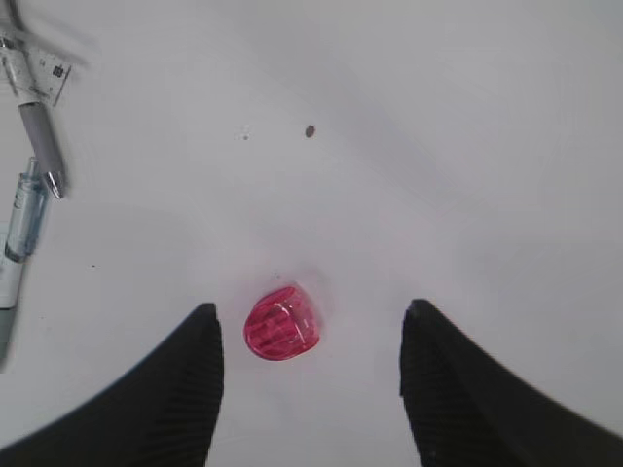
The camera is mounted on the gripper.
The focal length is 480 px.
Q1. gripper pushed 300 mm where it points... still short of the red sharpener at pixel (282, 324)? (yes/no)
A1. No.

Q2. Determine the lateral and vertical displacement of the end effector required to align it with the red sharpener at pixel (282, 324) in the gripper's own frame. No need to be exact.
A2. Left: 13 mm, down: 99 mm.

